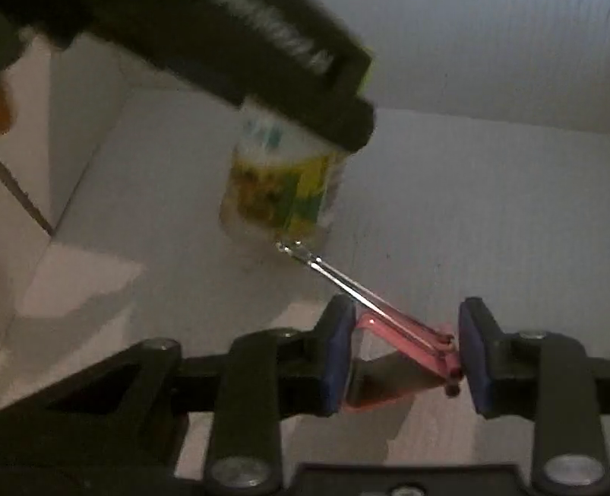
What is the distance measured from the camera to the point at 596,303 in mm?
197

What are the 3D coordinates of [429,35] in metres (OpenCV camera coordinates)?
(0.051, -0.090, 0.223)

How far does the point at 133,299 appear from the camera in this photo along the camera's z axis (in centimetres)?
23.9

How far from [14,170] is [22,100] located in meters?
0.03

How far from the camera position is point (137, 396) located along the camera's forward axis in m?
0.08

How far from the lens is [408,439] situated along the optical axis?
19.0cm

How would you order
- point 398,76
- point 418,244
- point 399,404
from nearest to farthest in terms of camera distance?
point 399,404 → point 418,244 → point 398,76

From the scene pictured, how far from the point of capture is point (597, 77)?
207 mm

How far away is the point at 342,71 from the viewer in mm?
114

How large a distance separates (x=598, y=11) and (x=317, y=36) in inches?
5.57

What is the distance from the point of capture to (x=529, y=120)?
0.24 m

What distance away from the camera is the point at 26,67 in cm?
22.5

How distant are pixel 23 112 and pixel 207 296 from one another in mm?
118

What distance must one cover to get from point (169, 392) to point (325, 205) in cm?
13.1

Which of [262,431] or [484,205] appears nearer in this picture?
[262,431]

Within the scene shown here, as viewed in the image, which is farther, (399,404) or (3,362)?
(3,362)

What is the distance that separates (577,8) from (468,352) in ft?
0.49

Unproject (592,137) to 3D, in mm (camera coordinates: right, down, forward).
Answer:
(132, -50, 233)

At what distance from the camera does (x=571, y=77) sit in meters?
0.21

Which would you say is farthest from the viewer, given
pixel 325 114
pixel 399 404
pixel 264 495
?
pixel 399 404

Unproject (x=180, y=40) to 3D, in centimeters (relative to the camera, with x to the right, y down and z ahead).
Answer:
(-2.2, -3.4, 8.9)
